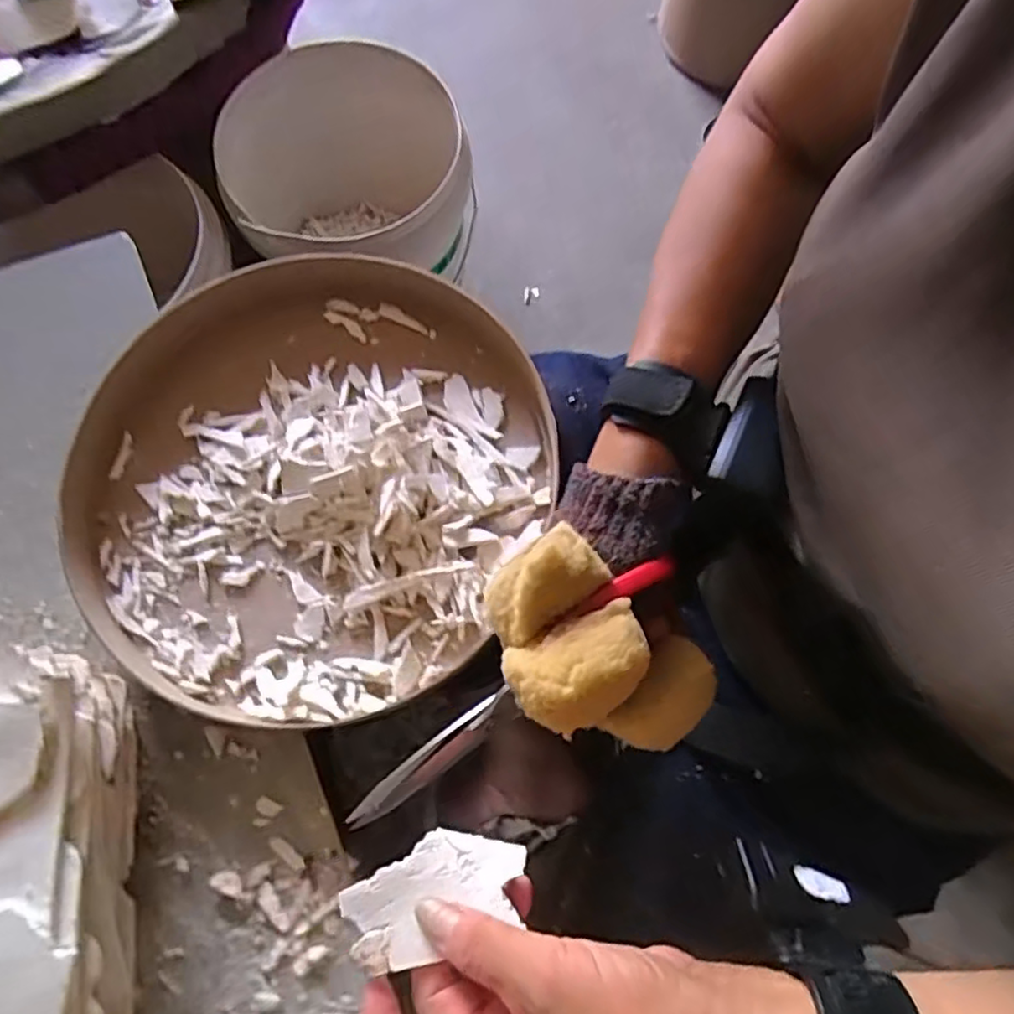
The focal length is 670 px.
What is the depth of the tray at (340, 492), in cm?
43.2
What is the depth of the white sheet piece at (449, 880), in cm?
27.3
